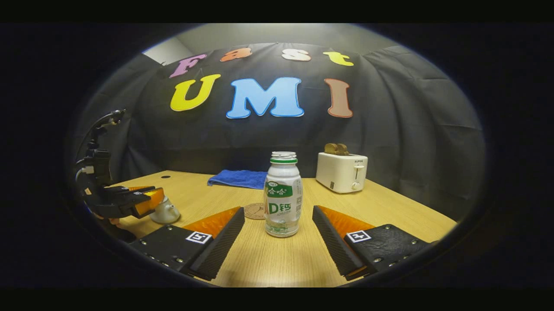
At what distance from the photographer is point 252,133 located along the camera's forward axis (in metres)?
0.663

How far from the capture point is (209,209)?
0.326 metres

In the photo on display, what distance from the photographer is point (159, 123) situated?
63.7cm

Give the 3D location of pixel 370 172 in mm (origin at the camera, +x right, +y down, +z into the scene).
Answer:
(526, 21, 650)

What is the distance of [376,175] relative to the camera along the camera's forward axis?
64.8 centimetres

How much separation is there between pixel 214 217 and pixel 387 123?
3.047 feet

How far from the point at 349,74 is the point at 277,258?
94.8cm

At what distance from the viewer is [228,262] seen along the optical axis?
0.153 meters

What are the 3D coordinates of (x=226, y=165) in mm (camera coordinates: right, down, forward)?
(-248, -22, 718)

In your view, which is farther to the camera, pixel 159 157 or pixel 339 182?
pixel 159 157

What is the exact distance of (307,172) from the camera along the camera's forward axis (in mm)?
692

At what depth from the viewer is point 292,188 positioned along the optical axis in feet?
0.652

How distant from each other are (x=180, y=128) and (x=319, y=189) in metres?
0.832

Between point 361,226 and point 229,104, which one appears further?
point 229,104

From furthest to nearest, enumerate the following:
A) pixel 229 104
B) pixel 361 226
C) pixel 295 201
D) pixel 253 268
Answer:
1. pixel 229 104
2. pixel 295 201
3. pixel 253 268
4. pixel 361 226

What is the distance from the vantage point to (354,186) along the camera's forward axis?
1.330ft

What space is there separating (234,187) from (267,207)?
0.325 metres

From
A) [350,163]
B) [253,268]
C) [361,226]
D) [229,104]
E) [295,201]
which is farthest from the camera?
[229,104]

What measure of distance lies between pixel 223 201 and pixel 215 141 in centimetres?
43.7

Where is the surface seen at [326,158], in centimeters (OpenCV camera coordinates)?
(19.1, -4.3, 48.9)

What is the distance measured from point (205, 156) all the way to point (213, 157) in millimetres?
49

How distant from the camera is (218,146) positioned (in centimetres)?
69.5

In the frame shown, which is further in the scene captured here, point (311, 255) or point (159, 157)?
point (159, 157)
